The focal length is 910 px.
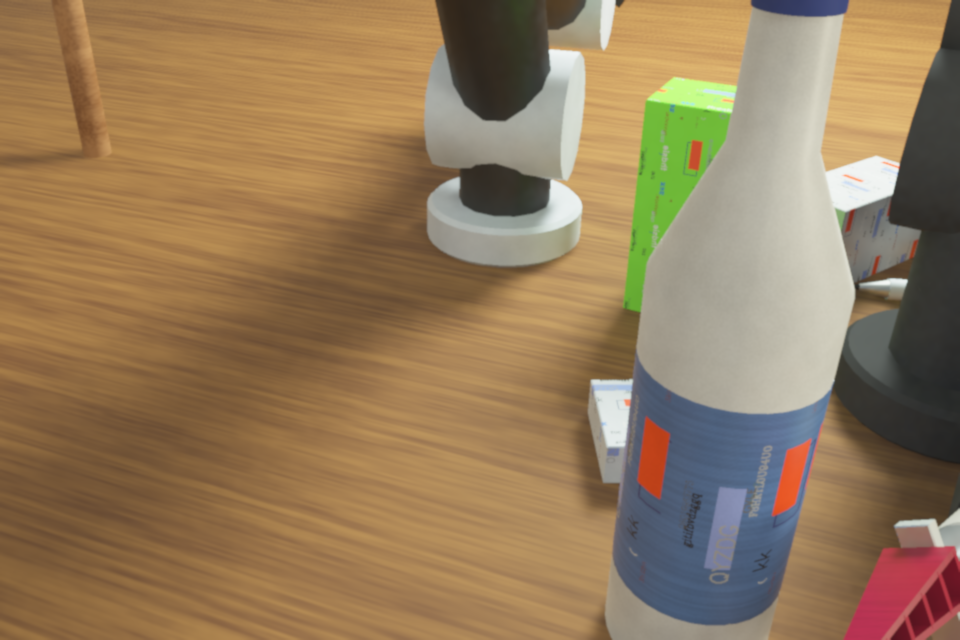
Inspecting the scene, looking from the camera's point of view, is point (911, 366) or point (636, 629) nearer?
point (636, 629)

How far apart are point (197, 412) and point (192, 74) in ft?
2.61

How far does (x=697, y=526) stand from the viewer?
361 mm

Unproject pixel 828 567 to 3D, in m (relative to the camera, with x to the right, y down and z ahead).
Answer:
(0.179, 0.127, 0.470)

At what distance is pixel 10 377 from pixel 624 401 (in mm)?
403

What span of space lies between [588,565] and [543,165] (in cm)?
35.5

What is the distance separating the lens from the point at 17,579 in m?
0.45

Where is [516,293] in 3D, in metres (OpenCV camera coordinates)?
(0.029, -0.021, 0.718)

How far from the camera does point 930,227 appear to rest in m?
0.52

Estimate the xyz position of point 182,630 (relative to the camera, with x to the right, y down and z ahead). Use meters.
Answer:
(-0.139, 0.146, 0.429)

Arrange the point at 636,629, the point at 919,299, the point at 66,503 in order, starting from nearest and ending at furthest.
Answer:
the point at 636,629 → the point at 66,503 → the point at 919,299

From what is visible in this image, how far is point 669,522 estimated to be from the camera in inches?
14.45

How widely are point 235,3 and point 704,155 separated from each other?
1.26 m

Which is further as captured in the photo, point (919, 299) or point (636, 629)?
point (919, 299)

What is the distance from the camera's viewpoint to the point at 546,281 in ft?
2.42

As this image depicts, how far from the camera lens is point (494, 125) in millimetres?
710

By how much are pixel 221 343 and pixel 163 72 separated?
0.74 m

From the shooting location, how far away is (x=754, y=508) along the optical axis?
0.35 metres

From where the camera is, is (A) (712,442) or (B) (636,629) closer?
(A) (712,442)

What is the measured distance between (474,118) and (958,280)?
36.2 cm

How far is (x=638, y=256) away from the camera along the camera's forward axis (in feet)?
2.21

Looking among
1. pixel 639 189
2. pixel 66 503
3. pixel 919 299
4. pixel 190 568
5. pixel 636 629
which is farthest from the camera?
pixel 639 189

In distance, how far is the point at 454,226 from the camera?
2.461ft
